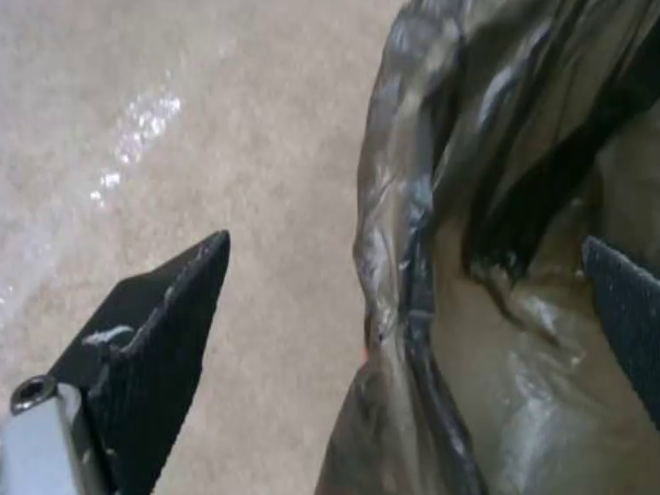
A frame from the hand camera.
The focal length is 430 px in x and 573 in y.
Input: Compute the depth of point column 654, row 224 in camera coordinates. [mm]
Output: 259 mm.
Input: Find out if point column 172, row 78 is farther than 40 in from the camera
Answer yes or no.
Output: No.
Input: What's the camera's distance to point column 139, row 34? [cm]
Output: 48 cm.
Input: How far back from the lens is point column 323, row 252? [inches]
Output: 16 in.
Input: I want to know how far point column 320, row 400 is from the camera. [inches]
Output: 14 in.
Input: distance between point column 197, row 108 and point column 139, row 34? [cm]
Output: 11 cm.
